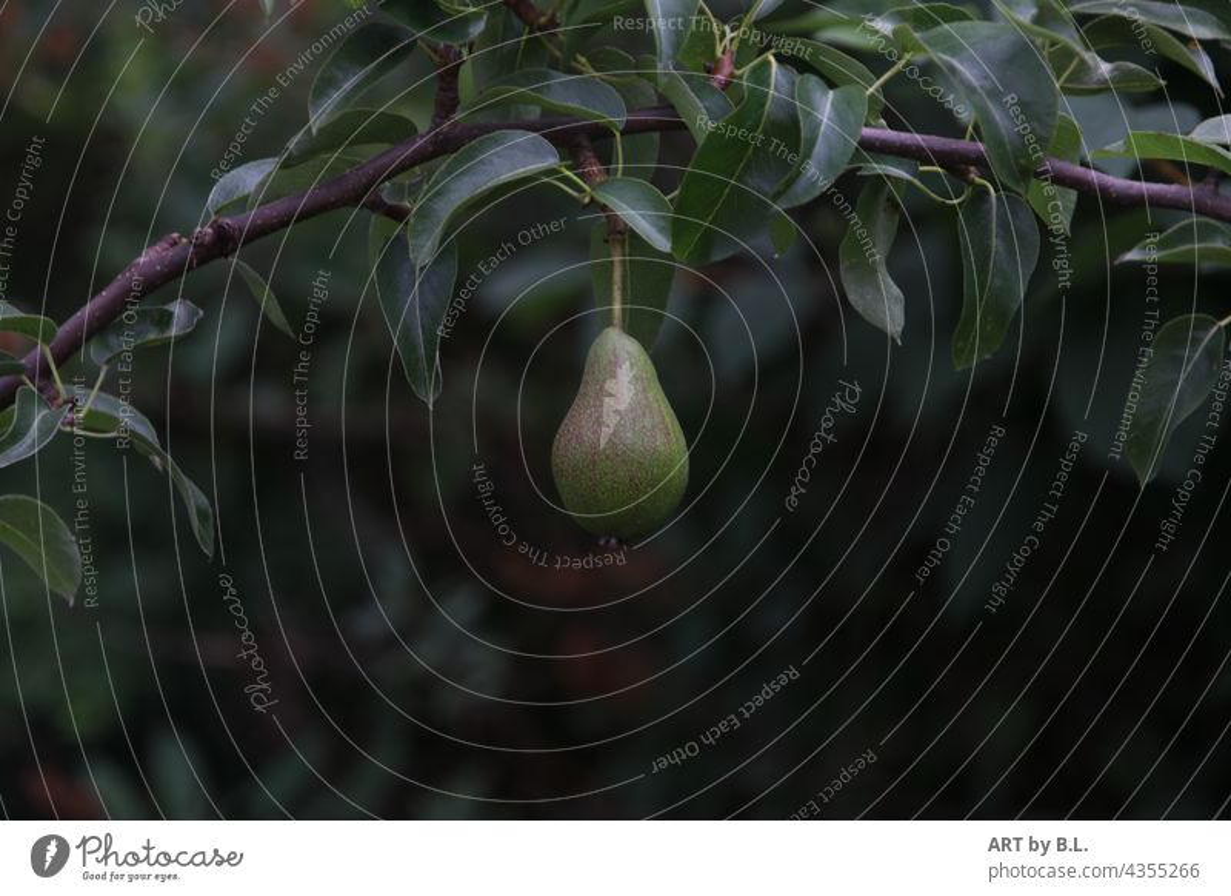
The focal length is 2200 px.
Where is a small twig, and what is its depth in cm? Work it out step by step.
Location: (596, 179)
Opposite edges: (577, 134), (620, 236)
Span in pixels = √((620 − 577)² + (236 − 134)²) = 111 px
Physical span ≈ 4.2 cm
Depth = focal length × physical span / span in pixels = 2200 × 4.2 / 111 = 83.2 cm
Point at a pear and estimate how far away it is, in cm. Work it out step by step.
Location: (620, 444)
Opposite edges: (616, 328), (622, 539)
Span in pixels = √((622 − 616)² + (539 − 328)²) = 211 px
Physical span ≈ 8.0 cm
Depth = focal length × physical span / span in pixels = 2200 × 8.0 / 211 = 83.4 cm
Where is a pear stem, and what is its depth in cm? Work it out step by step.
Location: (617, 277)
Opposite edges: (617, 233), (617, 328)
Span in pixels = 328 − 233 = 95 px
Physical span ≈ 3.7 cm
Depth = focal length × physical span / span in pixels = 2200 × 3.7 / 95 = 85.7 cm
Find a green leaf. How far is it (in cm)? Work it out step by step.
Location: (737, 168)
Opposite edges: (693, 262), (785, 68)
Span in pixels = √((785 − 693)² + (262 − 68)²) = 215 px
Physical span ≈ 7.9 cm
Depth = focal length × physical span / span in pixels = 2200 × 7.9 / 215 = 80.8 cm
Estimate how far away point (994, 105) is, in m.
0.793
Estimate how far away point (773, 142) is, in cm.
80.8
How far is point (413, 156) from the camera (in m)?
0.852
